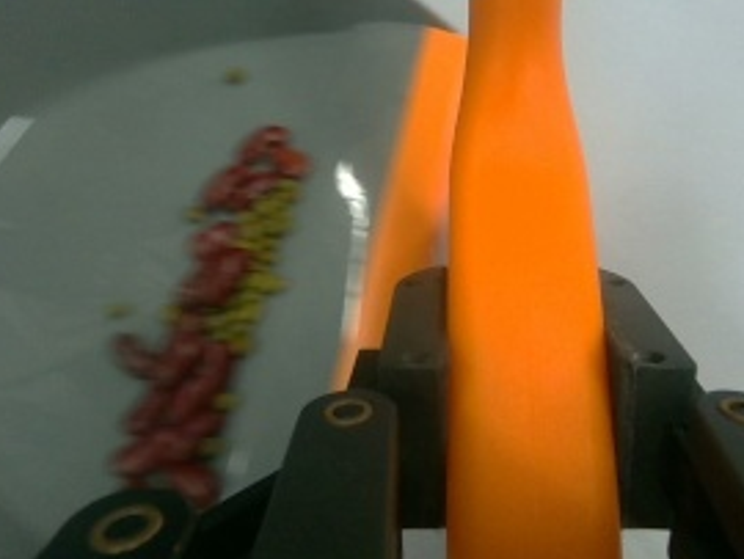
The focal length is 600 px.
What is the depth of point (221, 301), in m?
0.154
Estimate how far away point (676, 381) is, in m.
0.075
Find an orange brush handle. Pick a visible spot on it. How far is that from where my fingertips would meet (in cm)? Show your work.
Where the fingertips would meet: at (503, 318), depth ≈ 11.2 cm
Orange brush handle: at (533, 521), depth ≈ 7.3 cm
Ahead = object depth - fingertip depth = 7.3 - 11.2 = -3.9 cm
Right of the fingertips ≈ 0.1 cm
Down from the fingertips ≈ 2.3 cm
Straight-line distance = sqrt(ahead^2 + right^2 + down^2) = sqrt((-3.9)^2 + 0.1^2 + 2.3^2) = 4.5 cm
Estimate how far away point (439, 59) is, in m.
0.175
